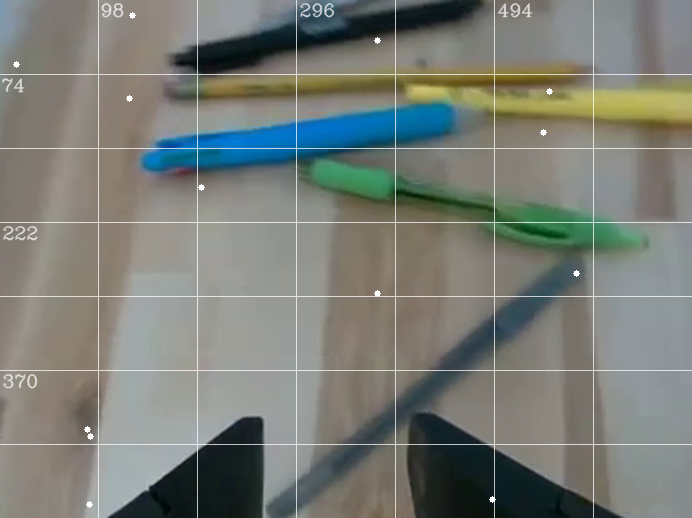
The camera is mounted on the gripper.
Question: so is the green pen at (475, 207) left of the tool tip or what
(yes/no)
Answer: no

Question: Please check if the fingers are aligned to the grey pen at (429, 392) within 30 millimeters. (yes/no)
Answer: no

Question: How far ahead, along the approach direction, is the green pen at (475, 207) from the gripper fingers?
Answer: 149 millimeters

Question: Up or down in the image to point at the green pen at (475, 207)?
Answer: up

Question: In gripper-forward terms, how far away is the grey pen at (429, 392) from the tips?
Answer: 111 millimeters

